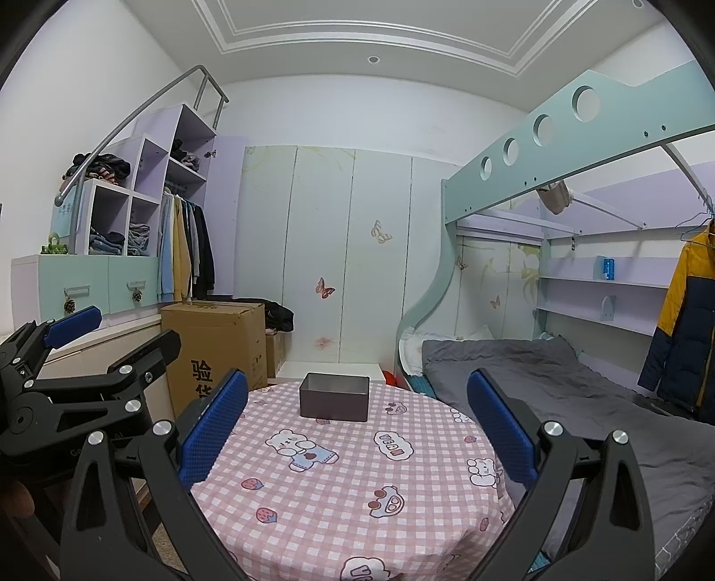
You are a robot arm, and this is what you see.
need distance point (x=476, y=390) to the pink checked cloth located at (x=340, y=482)
In cm, please. Number only.
Answer: 34.1
How far into the scene is the pink checked cloth located at (x=340, y=482), counting from the camera? In cm, please. Number only.
Answer: 33.5
Along the viewing direction, how far away is the dark grey open-topped metal box located at (x=335, y=396)? In cm, please. Number only.
Answer: 52.4
